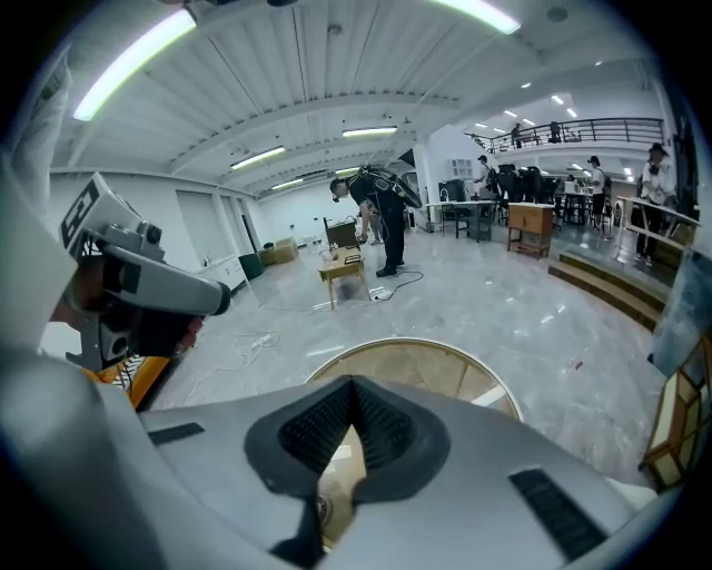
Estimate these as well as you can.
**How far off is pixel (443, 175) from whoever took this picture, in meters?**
3.78

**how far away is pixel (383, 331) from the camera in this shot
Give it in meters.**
1.27

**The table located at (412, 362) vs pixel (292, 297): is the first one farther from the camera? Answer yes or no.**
no

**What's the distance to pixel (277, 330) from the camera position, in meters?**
1.59

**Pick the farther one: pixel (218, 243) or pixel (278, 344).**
pixel (218, 243)

